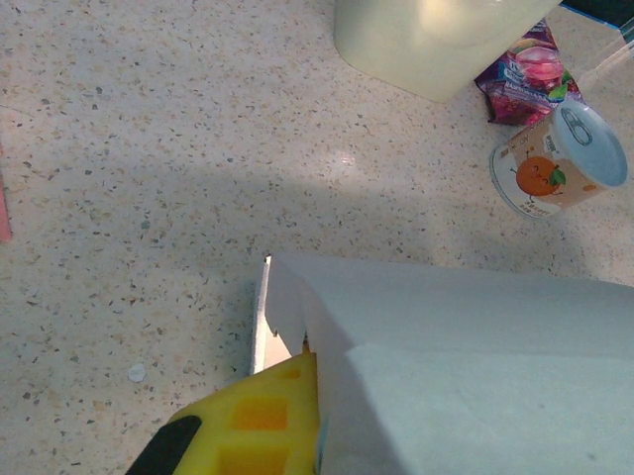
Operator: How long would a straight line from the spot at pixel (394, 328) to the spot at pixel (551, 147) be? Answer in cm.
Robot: Around 27.3 cm.
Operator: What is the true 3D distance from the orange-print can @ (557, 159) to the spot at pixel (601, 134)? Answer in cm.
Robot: Around 6.0 cm.
